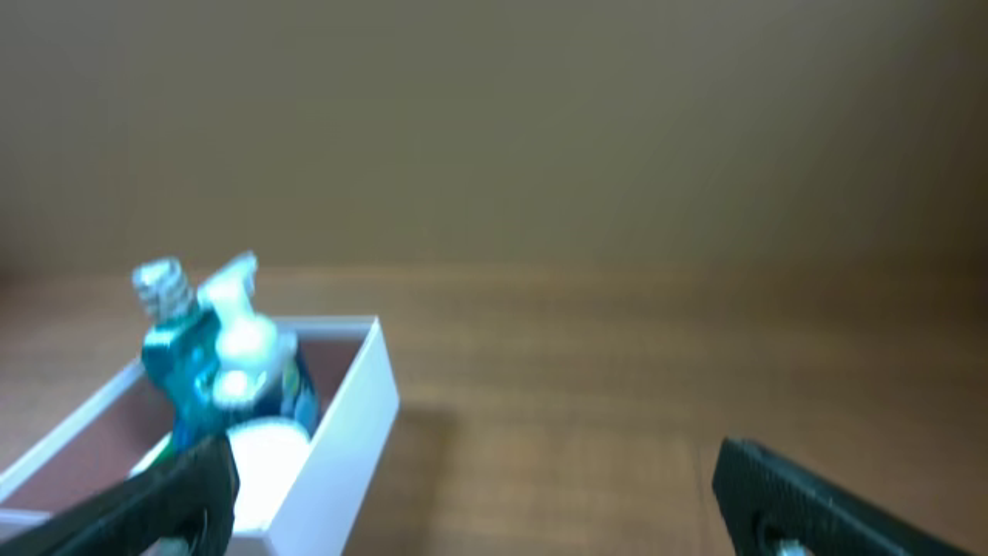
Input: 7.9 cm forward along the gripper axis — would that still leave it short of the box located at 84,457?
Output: Yep
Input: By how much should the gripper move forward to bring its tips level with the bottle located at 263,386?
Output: 21 cm
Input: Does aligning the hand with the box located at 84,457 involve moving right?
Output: Nope
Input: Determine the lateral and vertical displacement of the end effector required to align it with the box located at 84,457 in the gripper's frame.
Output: 29 cm to the left, 19 cm down
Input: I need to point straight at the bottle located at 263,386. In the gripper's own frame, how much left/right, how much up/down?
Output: 16 cm to the left, 14 cm down
